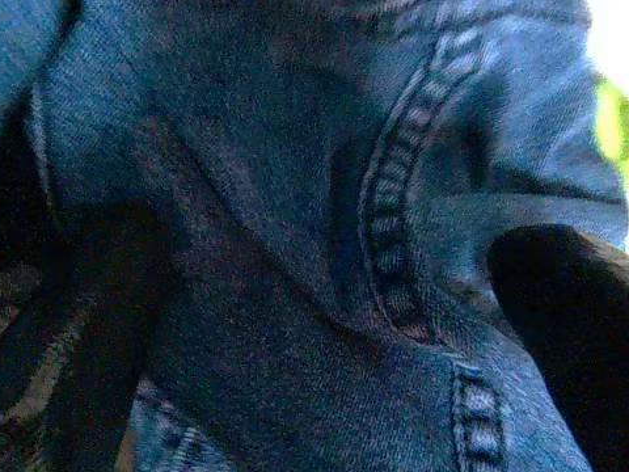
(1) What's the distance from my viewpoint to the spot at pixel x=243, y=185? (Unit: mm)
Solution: 102
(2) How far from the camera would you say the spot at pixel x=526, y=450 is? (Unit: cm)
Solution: 11.5
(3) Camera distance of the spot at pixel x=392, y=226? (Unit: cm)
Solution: 10.2
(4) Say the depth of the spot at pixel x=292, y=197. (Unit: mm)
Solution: 103
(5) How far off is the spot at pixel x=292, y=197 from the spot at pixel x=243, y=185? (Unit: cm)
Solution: 1.0
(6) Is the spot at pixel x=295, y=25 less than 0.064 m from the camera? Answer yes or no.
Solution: no
